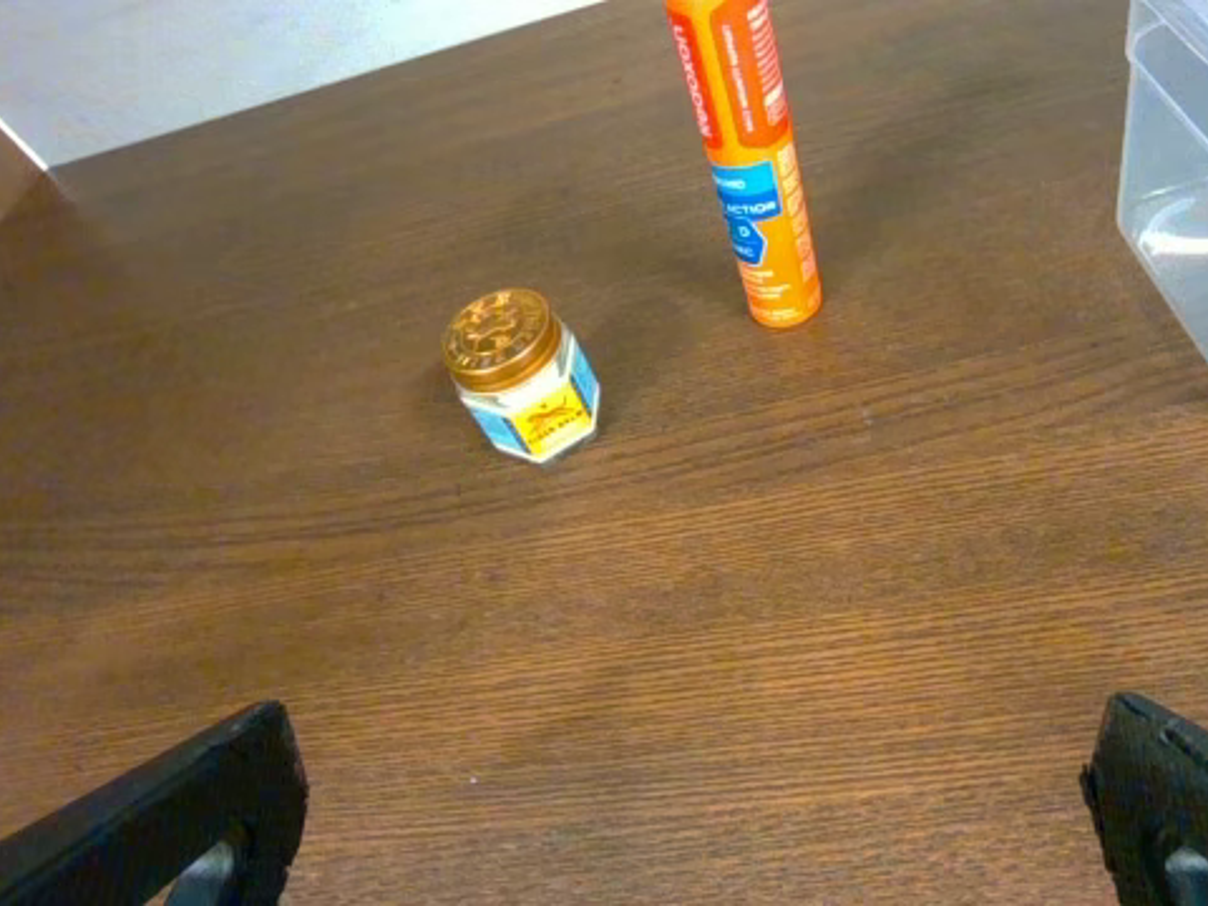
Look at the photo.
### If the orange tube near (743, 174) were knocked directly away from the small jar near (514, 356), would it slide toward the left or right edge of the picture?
right

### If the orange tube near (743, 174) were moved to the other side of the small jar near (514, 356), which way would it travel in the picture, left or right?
left

